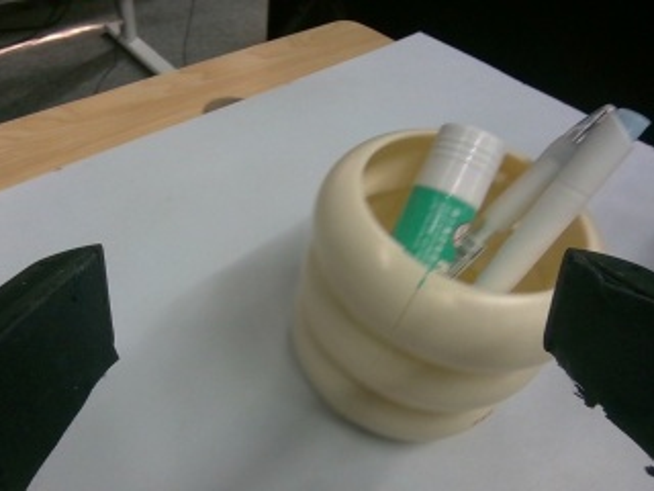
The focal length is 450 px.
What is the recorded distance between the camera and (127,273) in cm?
22.4

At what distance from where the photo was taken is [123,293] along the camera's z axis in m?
0.216

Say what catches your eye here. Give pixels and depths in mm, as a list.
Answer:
- green-and-white glue stick (444, 199): 160 mm
- cream ringed pen holder (409, 328): 132 mm
- white pen (548, 199): 159 mm

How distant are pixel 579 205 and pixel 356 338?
0.087 m

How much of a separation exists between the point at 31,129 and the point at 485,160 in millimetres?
322

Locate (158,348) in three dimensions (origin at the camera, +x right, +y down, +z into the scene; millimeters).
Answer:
(-79, 48, 201)

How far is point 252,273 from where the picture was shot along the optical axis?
24.1 cm

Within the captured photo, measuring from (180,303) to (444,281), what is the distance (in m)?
0.141

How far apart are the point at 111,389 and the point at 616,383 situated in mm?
182

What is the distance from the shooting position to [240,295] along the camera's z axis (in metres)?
0.229

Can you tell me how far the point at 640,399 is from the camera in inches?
2.87

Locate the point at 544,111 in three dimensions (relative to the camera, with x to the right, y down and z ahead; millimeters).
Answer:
(196, -121, 421)

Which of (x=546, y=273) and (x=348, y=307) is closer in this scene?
(x=348, y=307)

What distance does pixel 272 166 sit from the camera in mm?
303

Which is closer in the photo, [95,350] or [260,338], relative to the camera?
[95,350]

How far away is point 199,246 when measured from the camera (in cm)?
24.6

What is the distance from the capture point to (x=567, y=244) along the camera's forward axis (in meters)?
0.166

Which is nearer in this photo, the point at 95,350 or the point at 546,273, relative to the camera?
the point at 95,350
